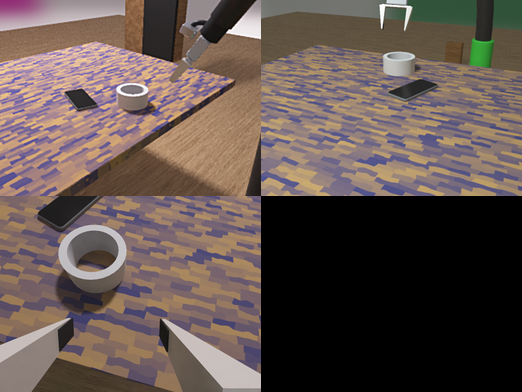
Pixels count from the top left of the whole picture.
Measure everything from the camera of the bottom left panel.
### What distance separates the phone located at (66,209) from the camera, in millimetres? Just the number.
303

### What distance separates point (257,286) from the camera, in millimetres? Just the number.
268

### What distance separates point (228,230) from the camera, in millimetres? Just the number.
317

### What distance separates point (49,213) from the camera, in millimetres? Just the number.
297

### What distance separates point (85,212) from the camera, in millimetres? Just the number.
314

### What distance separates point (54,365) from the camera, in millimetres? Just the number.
807

